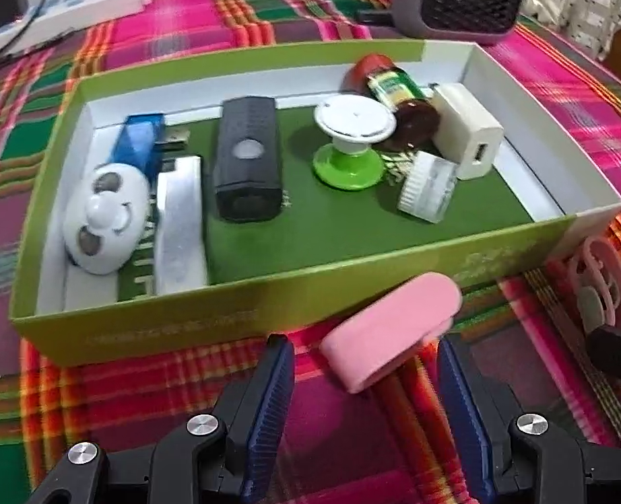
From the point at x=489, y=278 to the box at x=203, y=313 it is 11.0 cm.
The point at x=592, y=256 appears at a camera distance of 15.1 cm.
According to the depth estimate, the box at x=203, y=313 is 12.3 cm from the camera.
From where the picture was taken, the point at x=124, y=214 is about 14.9 cm away.
